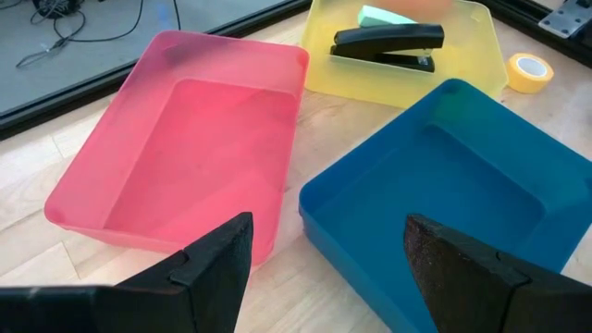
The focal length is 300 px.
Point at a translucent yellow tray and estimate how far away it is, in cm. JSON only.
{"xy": [354, 79], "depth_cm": 38.0}
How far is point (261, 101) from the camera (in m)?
0.396
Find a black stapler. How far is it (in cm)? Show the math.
Pixel: (368, 44)
Endpoints: (337, 31), (434, 48)
Size in pixels = √((434 − 337)² + (48 − 31)²) = 98 px
Real size ≈ 13.6 cm
Distance = focal length × real size ÷ size in pixels = 300 × 13.6 ÷ 98 = 41.6 cm
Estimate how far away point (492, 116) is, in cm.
33.5
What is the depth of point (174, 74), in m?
0.394
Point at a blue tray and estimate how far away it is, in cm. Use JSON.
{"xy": [459, 165], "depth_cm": 36.3}
